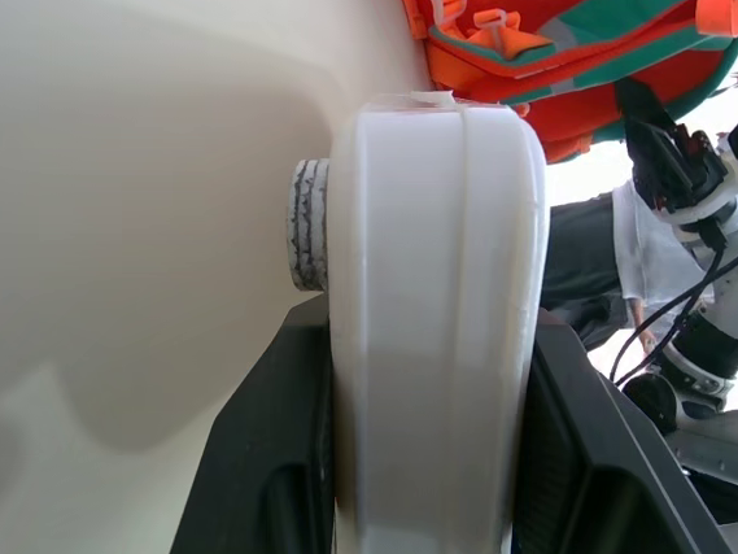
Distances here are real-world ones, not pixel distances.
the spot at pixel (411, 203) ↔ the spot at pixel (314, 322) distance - 2.5 centimetres
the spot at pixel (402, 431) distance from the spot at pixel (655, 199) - 38.1 centimetres
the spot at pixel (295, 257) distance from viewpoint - 7.4 centimetres
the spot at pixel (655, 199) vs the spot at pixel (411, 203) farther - The spot at pixel (655, 199)
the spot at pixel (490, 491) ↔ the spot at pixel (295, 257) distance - 4.1 centimetres
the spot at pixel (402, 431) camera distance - 6.4 centimetres
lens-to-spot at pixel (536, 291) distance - 6.2 centimetres
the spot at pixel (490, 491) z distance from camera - 6.6 centimetres
